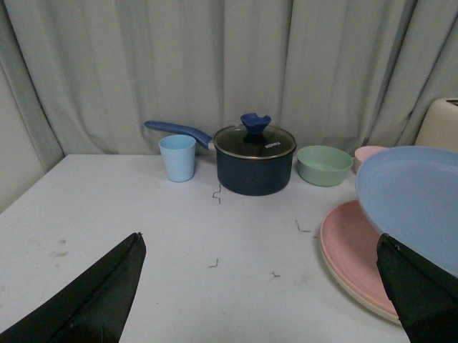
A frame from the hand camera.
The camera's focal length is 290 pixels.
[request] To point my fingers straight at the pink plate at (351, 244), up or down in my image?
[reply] Down.
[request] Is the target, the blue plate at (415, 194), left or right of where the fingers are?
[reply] Right.
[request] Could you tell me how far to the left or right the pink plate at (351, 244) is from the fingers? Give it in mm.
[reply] Right by 183mm.
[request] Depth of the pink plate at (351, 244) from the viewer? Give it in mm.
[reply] 445mm.
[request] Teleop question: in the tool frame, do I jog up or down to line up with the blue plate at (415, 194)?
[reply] Down.
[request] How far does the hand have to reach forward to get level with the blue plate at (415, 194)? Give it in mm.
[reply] 250mm.
